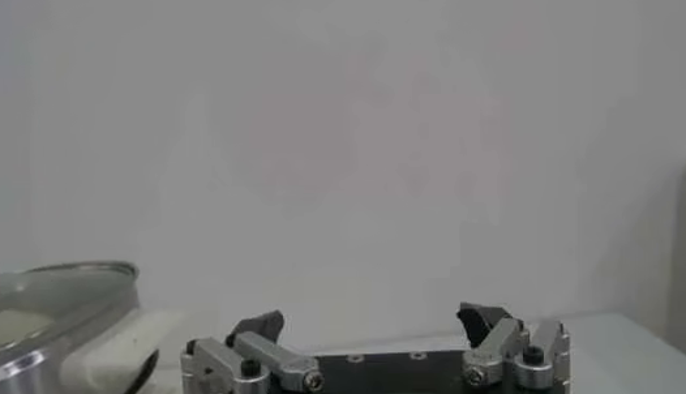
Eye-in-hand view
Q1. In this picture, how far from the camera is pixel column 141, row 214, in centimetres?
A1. It's 59.7 cm away.

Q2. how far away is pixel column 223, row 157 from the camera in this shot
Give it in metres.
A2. Somewhere near 0.587 m.

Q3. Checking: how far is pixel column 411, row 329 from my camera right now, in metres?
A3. Roughly 0.628 m.

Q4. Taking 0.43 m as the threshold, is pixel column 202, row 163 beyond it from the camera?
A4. Yep.

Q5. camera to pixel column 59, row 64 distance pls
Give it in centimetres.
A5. Approximately 56.5 cm.

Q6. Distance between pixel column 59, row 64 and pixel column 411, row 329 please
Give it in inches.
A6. Estimated: 23.4 in.

